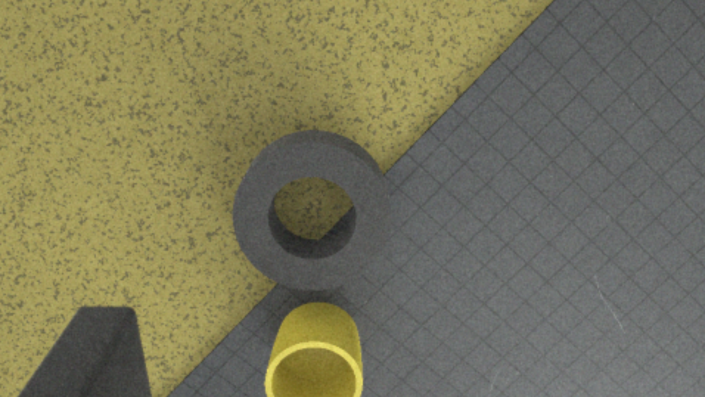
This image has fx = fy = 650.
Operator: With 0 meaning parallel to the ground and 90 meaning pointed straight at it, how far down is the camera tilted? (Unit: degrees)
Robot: 71 deg
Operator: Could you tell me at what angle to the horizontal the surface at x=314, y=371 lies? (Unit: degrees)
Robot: 1 deg
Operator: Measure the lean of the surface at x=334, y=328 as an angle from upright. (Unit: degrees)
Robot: 2 deg
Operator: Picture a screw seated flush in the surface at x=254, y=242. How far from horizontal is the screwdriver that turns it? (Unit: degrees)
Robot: 90 deg
